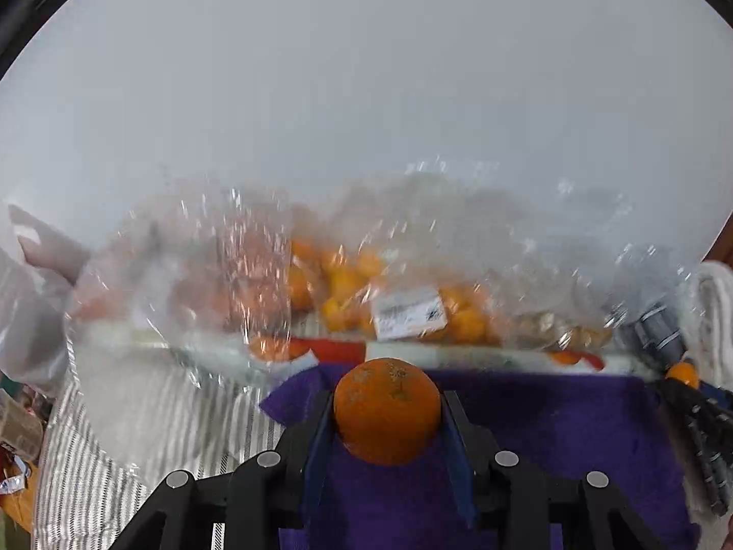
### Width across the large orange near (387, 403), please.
Around 1.5 in across.

